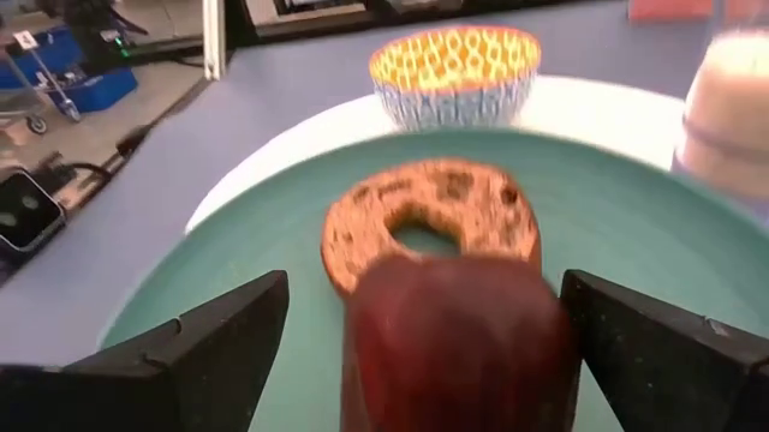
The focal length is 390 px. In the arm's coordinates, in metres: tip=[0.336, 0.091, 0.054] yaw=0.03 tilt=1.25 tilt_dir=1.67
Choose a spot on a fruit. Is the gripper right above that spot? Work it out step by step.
Fruit: at (457, 342)
Where the gripper would land: (425, 283)
Offset right in the image ≈ 0.006 m
Offset up in the image ≈ -0.025 m
Image right, in the arm's axes = (cos(yaw), sin(yaw)) = (cos(0.03), sin(0.03)) = (1.000, 0.030)
Image up, in the arm's axes = (-sin(yaw), cos(yaw)) = (-0.030, 1.000)
Move = offset right × image right + offset up × image up = 0.006 × (1.000, 0.030) + (-0.025) × (-0.030, 1.000) = (0.007, -0.025) m
Target = tip + move = (0.336, 0.091) + (0.007, -0.025) = (0.343, 0.066) m
Distance to move = √(0.007² + (-0.025)²) = 0.026 m
Lined up (within 0.02 m)? 0.026 ≥ 0.02, so no
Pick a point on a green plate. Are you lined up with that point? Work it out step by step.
Green plate: at (298, 342)
Where the gripper would land: (425, 283)
Offset right in the image ≈ -0.060 m
Offset up in the image ≈ 0.021 m (measured in the arm's xy plane; from this camera angle, the point appears below the landing spot)
Image right, in the arm's axes = (cos(yaw), sin(yaw)) = (cos(0.03), sin(0.03)) = (1.000, 0.030)
Image up, in the arm's axes = (-sin(yaw), cos(yaw)) = (-0.030, 1.000)
Move = offset right × image right + offset up × image up = -0.060 × (1.000, 0.030) + 0.021 × (-0.030, 1.000) = (-0.061, 0.019) m
Target = tip + move = (0.336, 0.091) + (-0.061, 0.019) = (0.275, 0.110) m
Distance to move = √((-0.061)² + 0.019²) = 0.064 m
Lined up (within 0.02 m)? 0.064 ≥ 0.02, so no
